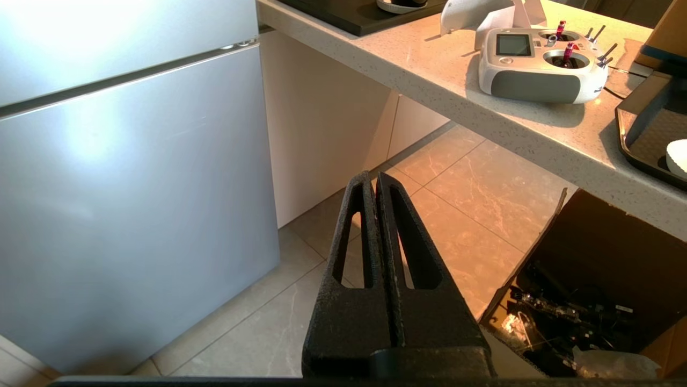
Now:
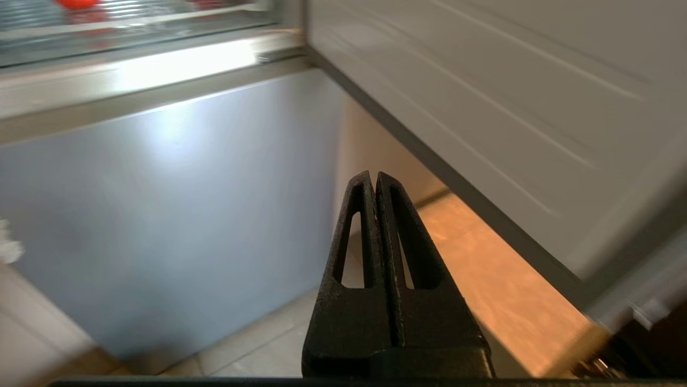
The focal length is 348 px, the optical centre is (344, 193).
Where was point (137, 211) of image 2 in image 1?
[66, 210]
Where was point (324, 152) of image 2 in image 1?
[256, 135]
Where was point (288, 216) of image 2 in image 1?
[229, 203]
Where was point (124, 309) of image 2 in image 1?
[66, 317]
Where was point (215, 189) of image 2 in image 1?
[148, 180]
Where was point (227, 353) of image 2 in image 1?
[185, 351]
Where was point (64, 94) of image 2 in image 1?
out of view
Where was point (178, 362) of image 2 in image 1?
[134, 368]
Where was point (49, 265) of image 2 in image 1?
out of view
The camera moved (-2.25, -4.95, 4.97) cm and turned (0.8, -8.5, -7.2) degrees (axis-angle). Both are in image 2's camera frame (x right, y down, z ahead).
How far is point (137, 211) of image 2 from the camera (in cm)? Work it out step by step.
Match in image 1: (66, 210)
Lens distortion: small
Corrected for the turn = (66, 210) rotated by (-0.8, 8.5, 7.2) degrees = (142, 184)
Disparity in y = 184 - 211 = -27 px
Pixels from centre = 184 - 193 = -9 px
Depth = (focal length × move down - pixels from centre × move ahead) / disparity = (348 × (-4.95) - (-9) × 4.97) / (-27) = (-1722.6 - (-44.73)) / (-27) = -1677.87 / (-27) = 62.1 cm
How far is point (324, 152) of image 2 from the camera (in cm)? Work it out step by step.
Match in image 1: (256, 135)
Lens distortion: small
Corrected for the turn = (256, 135) rotated by (-0.8, 8.5, 7.2) degrees = (317, 134)
Disparity in y = 134 - 152 = -18 px
Pixels from centre = 134 - 193 = -59 px
Depth = (focal length × move down - pixels from centre × move ahead) / disparity = (348 × (-4.95) - (-59) × 4.97) / (-18) = (-1722.6 - (-293.23)) / (-18) = -1429.37 / (-18) = 79.4 cm
